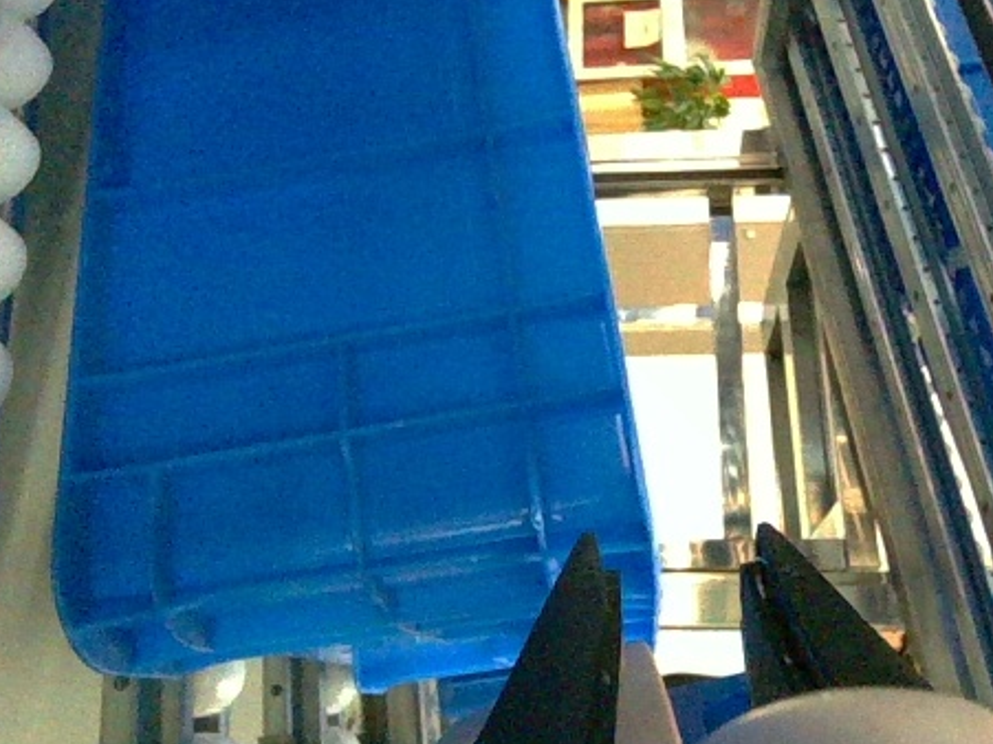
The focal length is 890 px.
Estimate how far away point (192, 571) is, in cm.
22.5
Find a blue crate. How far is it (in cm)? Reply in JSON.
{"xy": [351, 252], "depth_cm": 25.6}
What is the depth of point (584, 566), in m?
0.101
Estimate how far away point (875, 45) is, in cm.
91.1
